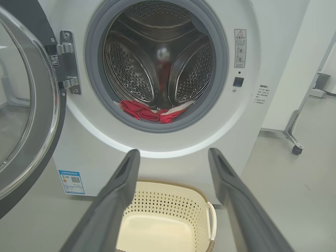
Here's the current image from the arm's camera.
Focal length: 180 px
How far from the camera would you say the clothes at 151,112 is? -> 46.8 cm
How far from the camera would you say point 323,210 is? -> 67.4 cm
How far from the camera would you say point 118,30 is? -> 43.4 cm
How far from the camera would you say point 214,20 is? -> 34.5 cm
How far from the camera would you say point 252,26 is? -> 34.6 cm
